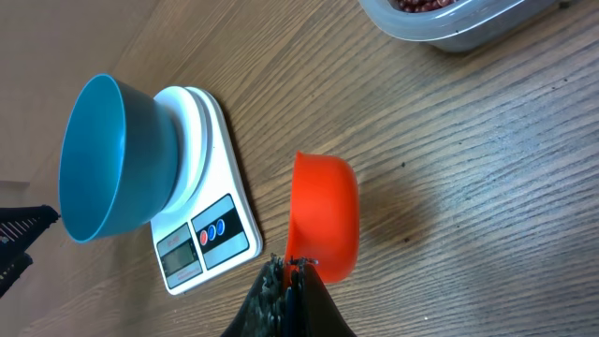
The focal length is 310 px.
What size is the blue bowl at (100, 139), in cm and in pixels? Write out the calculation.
Actual size ≈ 13.7 cm
Opposite edges: (111, 235), (127, 85)
Apparent size = √((127 - 111)² + (235 - 85)²) = 151 px
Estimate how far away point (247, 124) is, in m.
0.31
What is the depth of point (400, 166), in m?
0.21
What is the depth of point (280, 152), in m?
0.28
